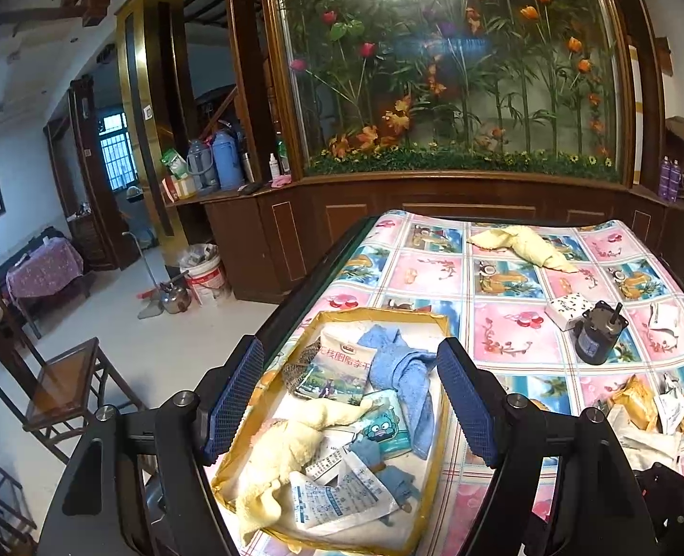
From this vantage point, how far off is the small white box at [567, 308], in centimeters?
about 33.8 cm

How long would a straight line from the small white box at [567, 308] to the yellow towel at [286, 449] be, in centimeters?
about 41.0 cm

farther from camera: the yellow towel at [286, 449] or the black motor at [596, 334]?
the black motor

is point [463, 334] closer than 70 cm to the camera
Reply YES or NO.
YES

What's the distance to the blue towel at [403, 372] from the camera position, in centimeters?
about 28.7 cm

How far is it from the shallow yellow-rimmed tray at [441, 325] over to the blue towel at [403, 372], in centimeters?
about 10.7 cm

